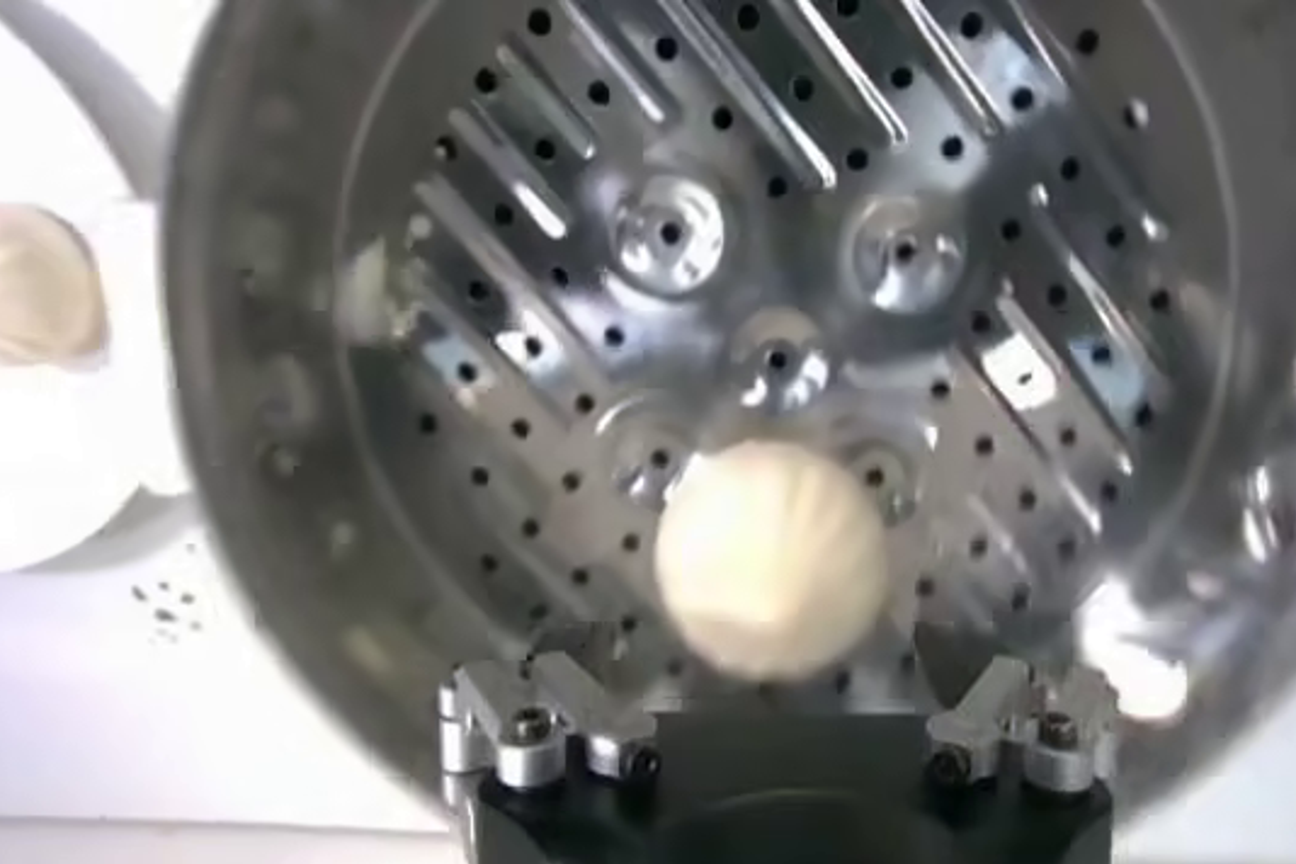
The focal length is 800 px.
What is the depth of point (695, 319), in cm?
25.4
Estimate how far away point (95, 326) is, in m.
0.399
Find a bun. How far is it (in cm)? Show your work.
Pixel: (770, 559)
Endpoints: (770, 440), (770, 680)
Span in the image = 680 − 440 = 240 px
Actual span ≈ 7.5 cm
Distance = focal length × actual span / span in the image = 800 × 7.5 / 240 = 25.0 cm
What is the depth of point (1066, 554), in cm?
27.4
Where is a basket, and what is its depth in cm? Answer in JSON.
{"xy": [1158, 292], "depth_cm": 24.6}
